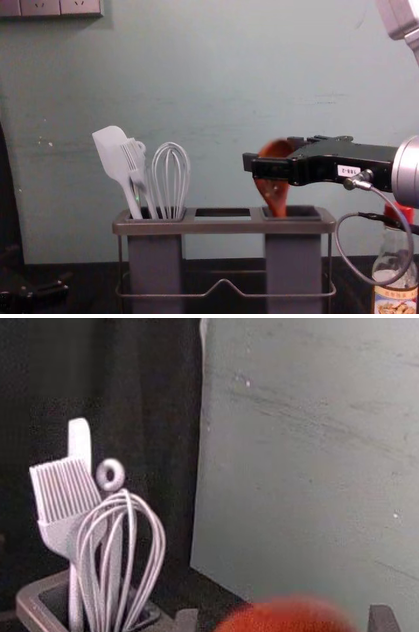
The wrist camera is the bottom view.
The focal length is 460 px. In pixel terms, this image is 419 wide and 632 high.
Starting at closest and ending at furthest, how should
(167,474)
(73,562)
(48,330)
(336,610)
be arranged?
(73,562) → (48,330) → (336,610) → (167,474)

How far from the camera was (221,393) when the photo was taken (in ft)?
2.94

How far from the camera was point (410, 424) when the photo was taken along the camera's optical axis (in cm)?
66.0

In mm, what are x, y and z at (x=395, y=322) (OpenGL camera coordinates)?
(270, 223, -637)

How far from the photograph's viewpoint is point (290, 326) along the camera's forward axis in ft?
2.49

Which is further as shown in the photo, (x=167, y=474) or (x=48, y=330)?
(x=167, y=474)

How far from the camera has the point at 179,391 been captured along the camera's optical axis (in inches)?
35.08

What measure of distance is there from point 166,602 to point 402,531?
393mm

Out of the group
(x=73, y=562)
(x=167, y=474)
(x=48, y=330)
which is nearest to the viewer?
(x=73, y=562)

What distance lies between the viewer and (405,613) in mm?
743

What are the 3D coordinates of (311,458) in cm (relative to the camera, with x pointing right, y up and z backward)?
(17.9, 2.9, -79.4)

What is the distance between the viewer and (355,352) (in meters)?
0.69

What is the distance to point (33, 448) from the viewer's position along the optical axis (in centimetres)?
85.2

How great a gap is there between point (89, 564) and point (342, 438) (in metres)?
0.56

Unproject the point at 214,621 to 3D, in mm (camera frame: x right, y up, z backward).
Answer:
(6, -165, -530)

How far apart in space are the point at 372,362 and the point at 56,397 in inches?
21.34

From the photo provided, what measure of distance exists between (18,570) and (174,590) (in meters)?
0.19

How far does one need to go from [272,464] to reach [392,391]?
268 millimetres

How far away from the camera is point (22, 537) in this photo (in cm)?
64.8

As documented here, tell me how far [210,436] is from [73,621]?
681 millimetres

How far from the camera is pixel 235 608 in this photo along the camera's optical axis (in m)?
0.54

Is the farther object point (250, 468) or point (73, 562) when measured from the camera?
point (250, 468)

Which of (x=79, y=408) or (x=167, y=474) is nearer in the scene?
(x=79, y=408)
